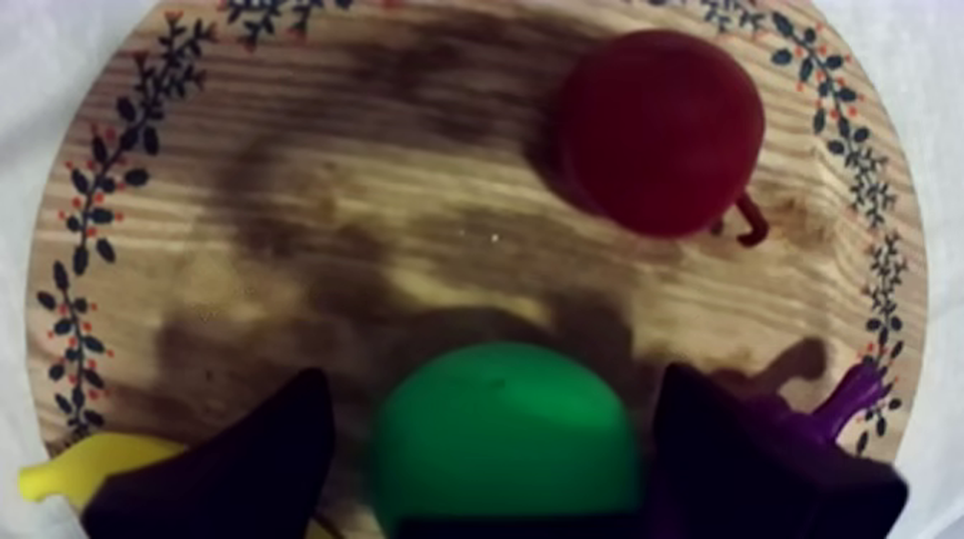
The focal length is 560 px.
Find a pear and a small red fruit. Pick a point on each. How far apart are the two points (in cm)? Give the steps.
Pear: at (502, 443), depth ≈ 10.8 cm
Small red fruit: at (662, 128), depth ≈ 10.8 cm
Difference across the image ≈ 7.2 cm
Depth difference = 10.8 − 10.8 = 0.0 cm
Total distance = √(difference across the image² + depth difference²) = √(7.2² + 0.0²) = 7.2 cm
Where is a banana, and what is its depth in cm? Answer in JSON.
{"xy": [88, 465], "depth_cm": 12.7}
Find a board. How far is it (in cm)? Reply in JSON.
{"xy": [360, 187], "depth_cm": 14.6}
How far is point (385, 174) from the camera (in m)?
0.146
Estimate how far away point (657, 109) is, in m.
0.107
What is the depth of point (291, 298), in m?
0.150
